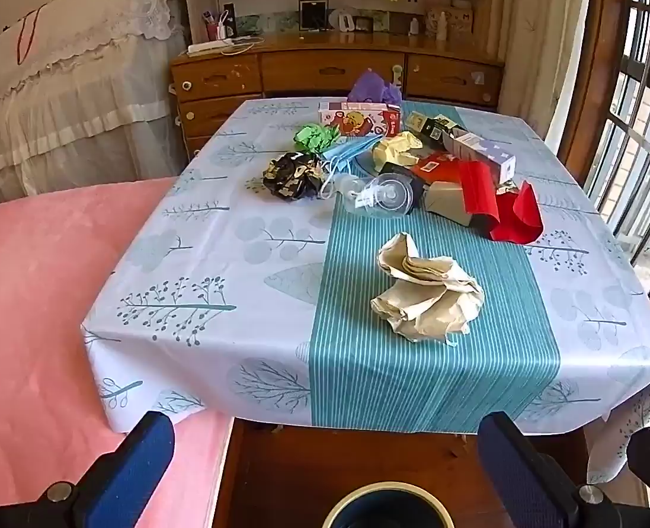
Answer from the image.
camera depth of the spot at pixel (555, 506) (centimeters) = 5.5
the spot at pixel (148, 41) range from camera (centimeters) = 108.8
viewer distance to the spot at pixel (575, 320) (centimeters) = 30.7
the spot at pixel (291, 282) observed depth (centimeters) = 34.9
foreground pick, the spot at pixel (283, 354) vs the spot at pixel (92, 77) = spot at pixel (283, 354)
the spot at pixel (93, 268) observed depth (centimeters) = 57.6
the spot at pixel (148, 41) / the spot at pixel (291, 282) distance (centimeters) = 131.9
